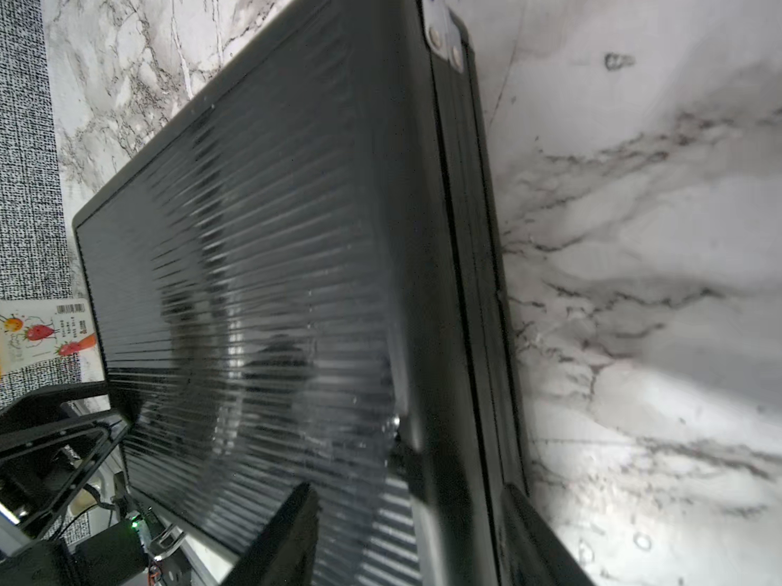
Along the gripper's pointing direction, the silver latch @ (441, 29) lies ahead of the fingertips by 0.06 metres.
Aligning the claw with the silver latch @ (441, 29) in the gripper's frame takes 0.01 metres right and 0.11 metres up.
